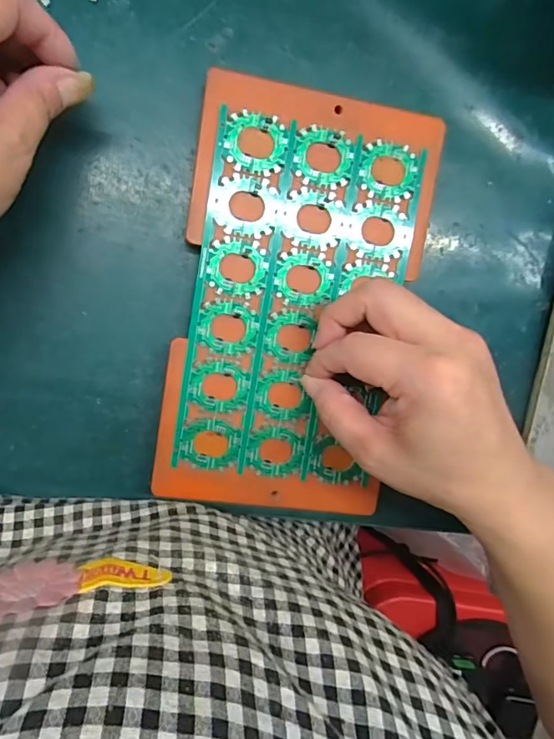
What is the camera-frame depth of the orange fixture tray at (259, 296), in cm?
28.2
